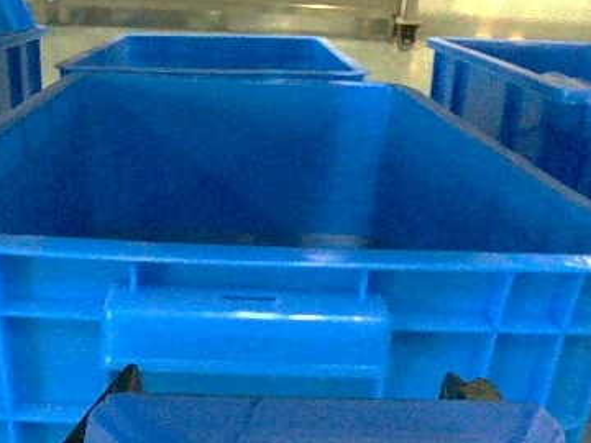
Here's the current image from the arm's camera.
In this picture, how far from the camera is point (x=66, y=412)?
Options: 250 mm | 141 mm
250 mm
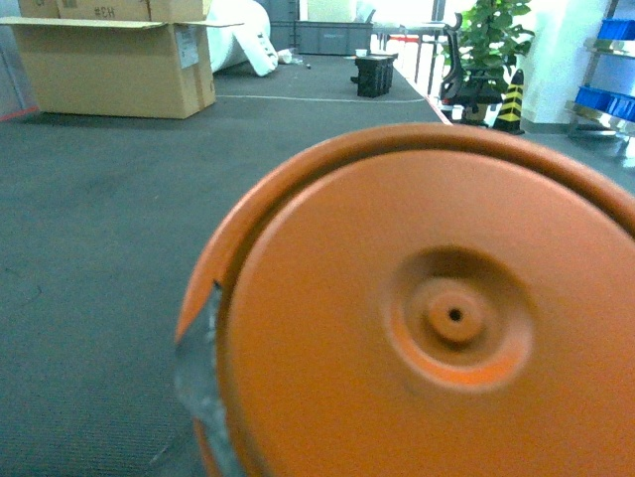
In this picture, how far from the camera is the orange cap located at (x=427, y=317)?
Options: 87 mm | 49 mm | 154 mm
87 mm
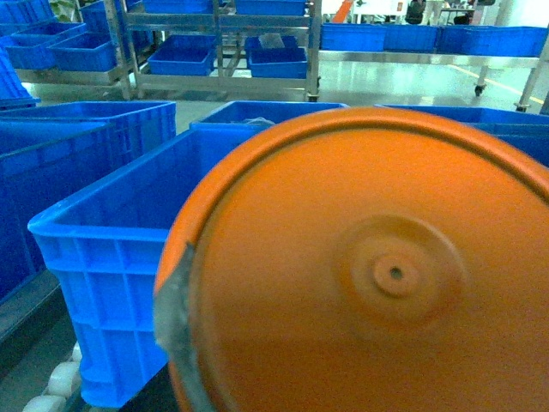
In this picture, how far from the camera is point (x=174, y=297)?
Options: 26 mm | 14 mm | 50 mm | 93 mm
93 mm
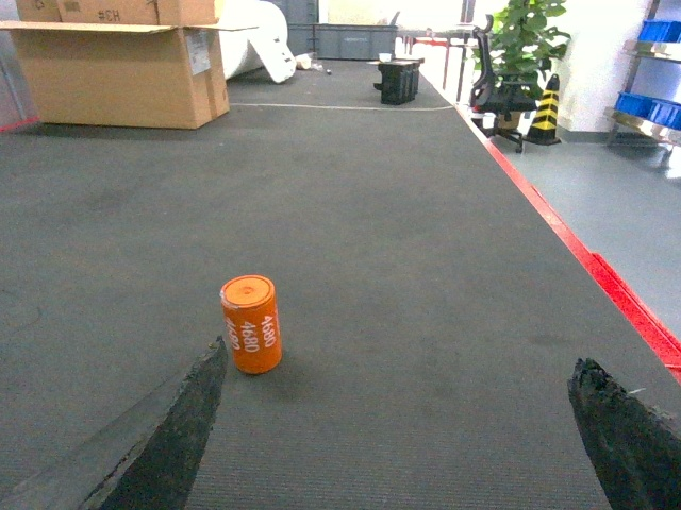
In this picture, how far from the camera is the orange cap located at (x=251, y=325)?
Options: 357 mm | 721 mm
357 mm
